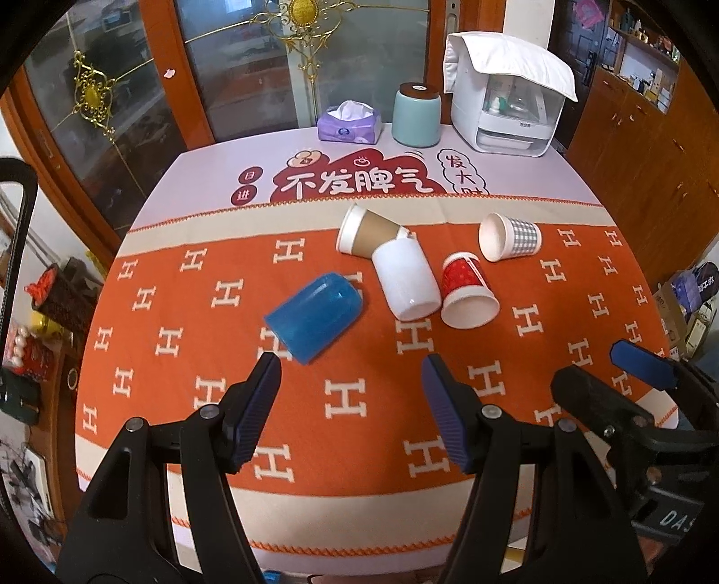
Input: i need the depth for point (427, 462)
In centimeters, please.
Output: The camera is 25.6 cm from point (427, 462).
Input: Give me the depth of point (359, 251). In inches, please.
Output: 14.7 in, roughly.
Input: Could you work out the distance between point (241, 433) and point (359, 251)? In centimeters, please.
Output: Around 31.7 cm, point to point.
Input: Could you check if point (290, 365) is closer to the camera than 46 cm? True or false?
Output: True.
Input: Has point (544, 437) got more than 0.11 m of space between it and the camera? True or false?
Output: False.
